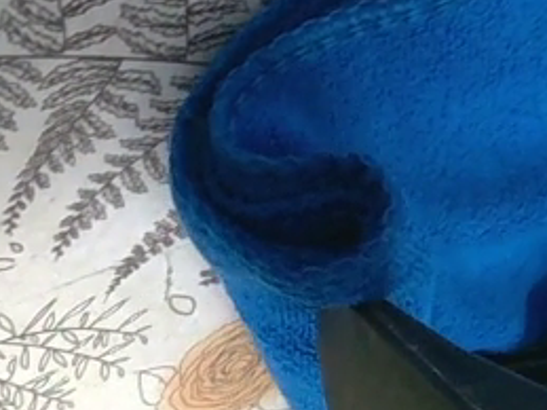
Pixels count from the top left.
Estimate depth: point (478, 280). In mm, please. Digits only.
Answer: 209
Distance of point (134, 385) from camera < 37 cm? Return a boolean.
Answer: True
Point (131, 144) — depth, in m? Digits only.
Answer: 0.149
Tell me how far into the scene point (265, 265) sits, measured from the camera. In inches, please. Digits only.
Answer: 5.7
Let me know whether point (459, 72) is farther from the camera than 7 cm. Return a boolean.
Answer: True
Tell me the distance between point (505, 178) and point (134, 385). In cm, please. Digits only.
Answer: 8.9
